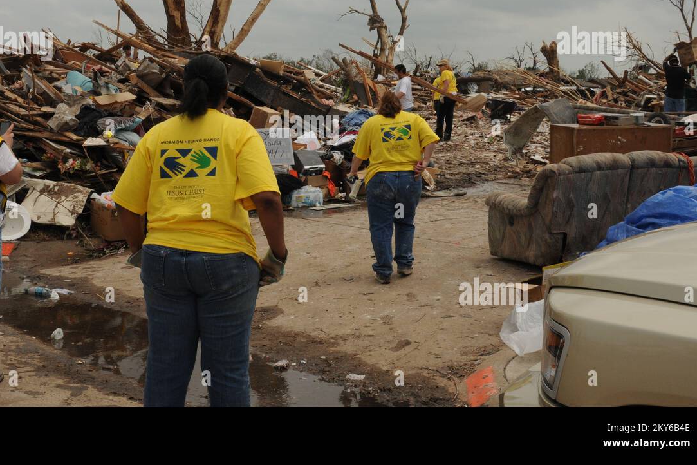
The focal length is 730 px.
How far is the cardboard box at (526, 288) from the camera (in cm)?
603.5
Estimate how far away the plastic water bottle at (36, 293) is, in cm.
684.0
